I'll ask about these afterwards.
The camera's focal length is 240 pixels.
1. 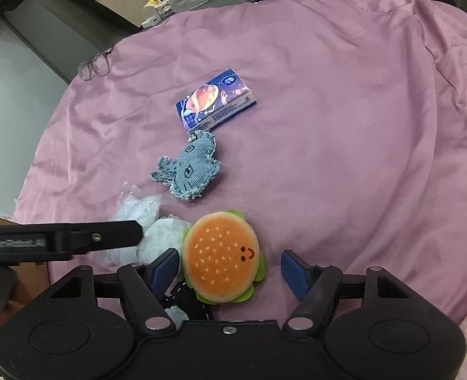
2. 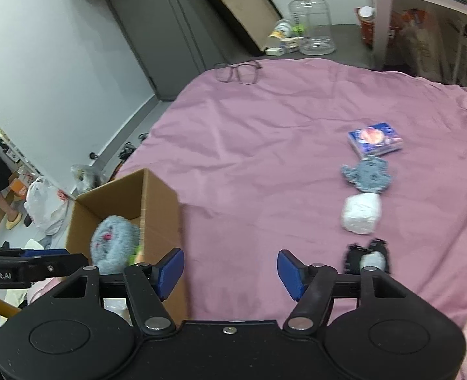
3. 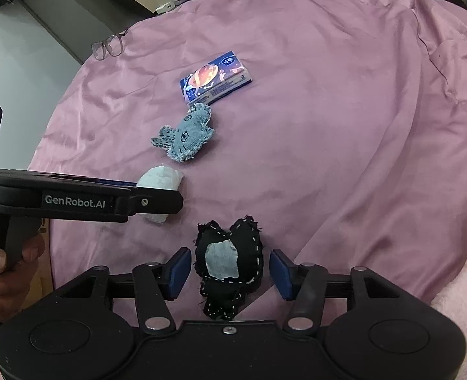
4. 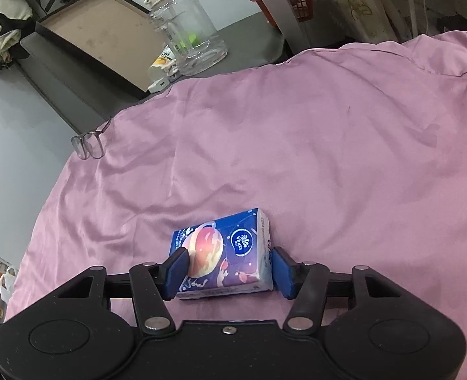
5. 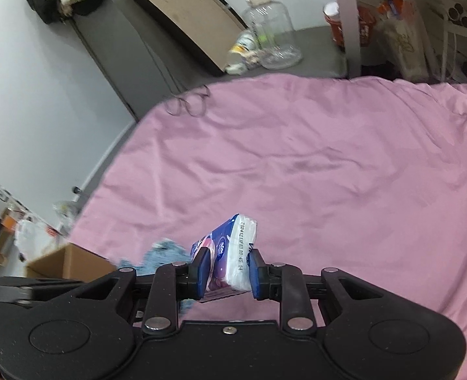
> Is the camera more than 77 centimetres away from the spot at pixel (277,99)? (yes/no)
no
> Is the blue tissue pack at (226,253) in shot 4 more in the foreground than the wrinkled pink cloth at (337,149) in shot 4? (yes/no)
yes
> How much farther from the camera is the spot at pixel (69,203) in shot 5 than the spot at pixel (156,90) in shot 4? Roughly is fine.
57 centimetres
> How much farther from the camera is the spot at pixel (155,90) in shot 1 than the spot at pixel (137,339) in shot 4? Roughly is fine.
26 centimetres
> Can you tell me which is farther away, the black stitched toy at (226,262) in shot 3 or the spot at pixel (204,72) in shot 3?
the spot at pixel (204,72) in shot 3
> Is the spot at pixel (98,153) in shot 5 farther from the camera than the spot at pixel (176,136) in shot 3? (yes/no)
yes
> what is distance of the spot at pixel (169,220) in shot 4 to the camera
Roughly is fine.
about 21 centimetres
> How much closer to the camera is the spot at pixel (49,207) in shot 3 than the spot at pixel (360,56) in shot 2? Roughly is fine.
47 centimetres
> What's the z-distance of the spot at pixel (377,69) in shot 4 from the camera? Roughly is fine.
about 18 centimetres
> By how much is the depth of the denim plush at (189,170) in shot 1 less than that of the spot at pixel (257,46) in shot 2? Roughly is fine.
50 centimetres
